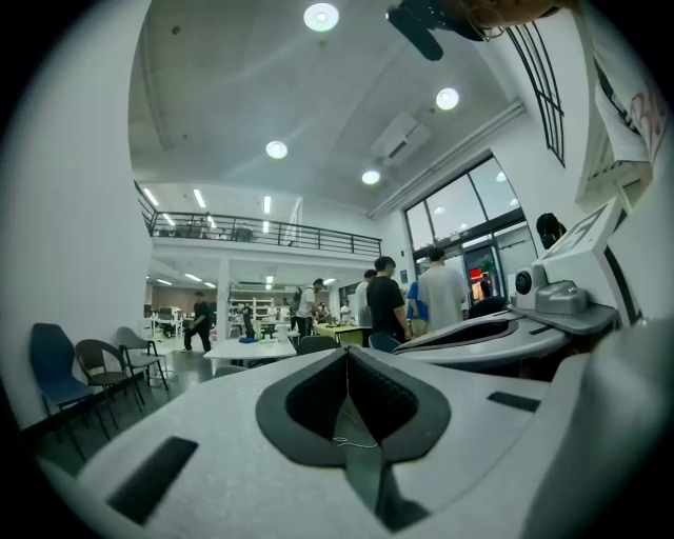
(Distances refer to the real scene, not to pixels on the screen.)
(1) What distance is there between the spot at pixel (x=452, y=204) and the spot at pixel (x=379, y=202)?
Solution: 2.82 m.
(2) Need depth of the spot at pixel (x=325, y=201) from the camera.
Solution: 5.89 m.
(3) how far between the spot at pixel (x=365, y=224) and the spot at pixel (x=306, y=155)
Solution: 3.52 m.
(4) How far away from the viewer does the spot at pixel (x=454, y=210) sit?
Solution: 4.02 m.
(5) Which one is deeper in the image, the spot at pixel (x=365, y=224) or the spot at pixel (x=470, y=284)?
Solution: The spot at pixel (x=365, y=224).
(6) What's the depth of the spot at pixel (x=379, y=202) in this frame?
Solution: 6.09 m.
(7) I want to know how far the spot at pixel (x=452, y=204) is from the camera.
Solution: 4.07 m.
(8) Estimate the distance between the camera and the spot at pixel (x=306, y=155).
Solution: 4.34 m.
